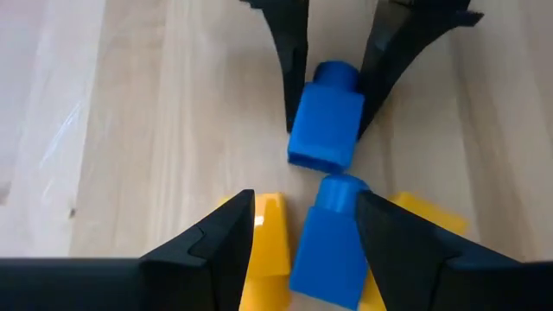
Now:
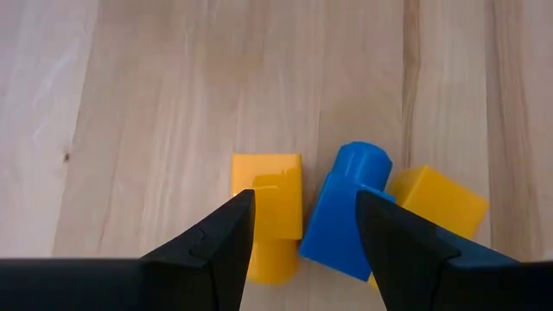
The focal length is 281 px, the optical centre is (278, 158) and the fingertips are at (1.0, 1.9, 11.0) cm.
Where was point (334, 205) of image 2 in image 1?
[319, 234]
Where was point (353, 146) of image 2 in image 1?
[334, 178]
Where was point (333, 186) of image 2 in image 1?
[317, 217]
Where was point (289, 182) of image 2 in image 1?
[274, 220]
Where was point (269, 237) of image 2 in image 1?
[259, 274]
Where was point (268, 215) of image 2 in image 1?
[256, 253]
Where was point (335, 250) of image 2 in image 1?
[323, 281]
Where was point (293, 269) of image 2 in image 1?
[283, 308]
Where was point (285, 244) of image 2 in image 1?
[274, 282]
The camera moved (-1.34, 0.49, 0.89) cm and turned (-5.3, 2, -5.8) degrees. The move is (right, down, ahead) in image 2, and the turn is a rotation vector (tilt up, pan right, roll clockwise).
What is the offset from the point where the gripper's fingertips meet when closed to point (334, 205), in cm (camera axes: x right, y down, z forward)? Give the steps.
Same point in image 1: (319, 234)
Lens distortion: small
Corrected for the turn = (319, 234) rotated by (5.3, -2, 5.8) degrees = (302, 210)
Shift in x = 302 - 334 = -32 px
Pixels from centre = 302 - 278 = 24 px
Depth = (focal length * move right - pixels from centre * move ahead) / shift = (281 * (-1.34) - 24 * 0.89) / (-32) = (-376.54 - 21.36) / (-32) = -397.9 / (-32) = 12.4 cm
Right of the camera = (x - centre x) * depth / focal length = (334 - 278) * 12.4 / 281 = 2.5 cm
Down from the camera = (y - centre y) * depth / focal length = (205 - 158) * 12.4 / 281 = 2.1 cm
From the fingertips = (right, down, depth) - fingertips = (2.5, 2.1, 12.4) - (1.0, 1.9, 11.0) = (1.5, 0.2, 1.4) cm
Would the fingertips close on that exact spot? maybe
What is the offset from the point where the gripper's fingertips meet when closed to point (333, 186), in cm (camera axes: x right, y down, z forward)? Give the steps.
Same point in image 1: (317, 217)
Lens distortion: small
Corrected for the turn = (317, 217) rotated by (5.3, -2, 5.8) degrees = (302, 193)
Shift in x = 302 - 333 = -31 px
Pixels from centre = 302 - 278 = 24 px
Depth = (focal length * move right - pixels from centre * move ahead) / shift = (281 * (-1.34) - 24 * 0.89) / (-31) = (-376.54 - 21.36) / (-31) = -397.9 / (-31) = 12.8 cm
Right of the camera = (x - centre x) * depth / focal length = (333 - 278) * 12.8 / 281 = 2.5 cm
Down from the camera = (y - centre y) * depth / focal length = (186 - 158) * 12.8 / 281 = 1.3 cm
From the fingertips = (right, down, depth) - fingertips = (2.5, 1.3, 12.8) - (1.0, 1.9, 11.0) = (1.5, -0.6, 1.8) cm
Would the fingertips close on that exact spot? no
